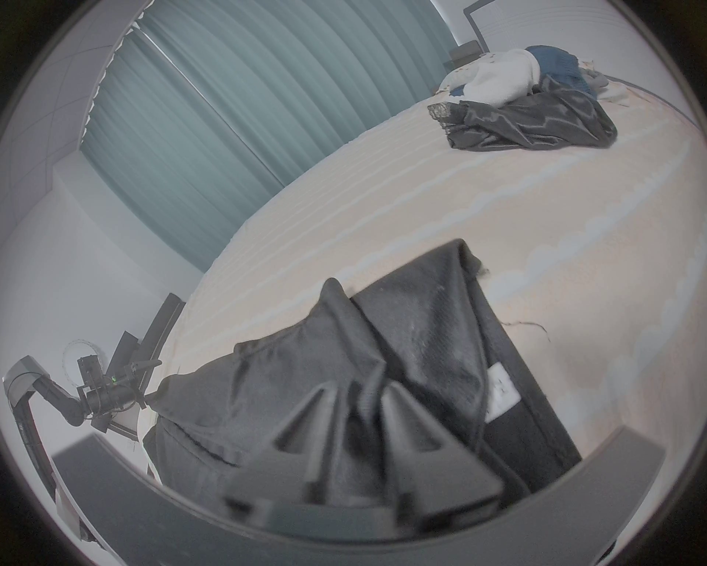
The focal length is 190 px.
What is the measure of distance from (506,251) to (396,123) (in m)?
0.773

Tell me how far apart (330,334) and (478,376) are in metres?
0.103

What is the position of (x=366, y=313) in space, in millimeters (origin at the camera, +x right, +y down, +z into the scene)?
(10, 22, 142)

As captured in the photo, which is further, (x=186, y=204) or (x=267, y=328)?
(x=186, y=204)

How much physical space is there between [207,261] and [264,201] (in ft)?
3.830

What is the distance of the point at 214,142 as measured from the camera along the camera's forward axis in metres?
1.073

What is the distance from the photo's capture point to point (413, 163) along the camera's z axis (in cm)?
25.7

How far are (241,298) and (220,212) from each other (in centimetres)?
174.4

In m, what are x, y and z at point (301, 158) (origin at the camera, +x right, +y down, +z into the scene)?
(-0.393, -0.941, 1.267)

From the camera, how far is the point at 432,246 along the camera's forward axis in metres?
0.143

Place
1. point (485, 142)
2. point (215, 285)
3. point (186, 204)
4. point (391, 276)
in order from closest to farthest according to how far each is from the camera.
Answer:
point (391, 276), point (485, 142), point (215, 285), point (186, 204)

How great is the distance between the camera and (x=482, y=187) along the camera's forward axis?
0.490ft

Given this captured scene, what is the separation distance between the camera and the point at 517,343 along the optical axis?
0.075m

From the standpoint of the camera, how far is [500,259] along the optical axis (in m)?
0.104

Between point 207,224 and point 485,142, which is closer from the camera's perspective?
point 485,142

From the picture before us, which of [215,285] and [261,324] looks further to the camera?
[215,285]

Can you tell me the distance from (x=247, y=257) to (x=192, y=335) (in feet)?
0.875

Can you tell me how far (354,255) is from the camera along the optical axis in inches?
7.62

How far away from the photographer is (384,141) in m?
0.469

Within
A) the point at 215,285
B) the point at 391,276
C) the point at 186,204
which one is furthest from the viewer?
the point at 186,204

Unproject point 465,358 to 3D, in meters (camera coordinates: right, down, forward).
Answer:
(0.055, 0.036, 0.081)

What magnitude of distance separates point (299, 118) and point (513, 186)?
149.8cm

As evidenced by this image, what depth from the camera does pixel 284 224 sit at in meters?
0.458
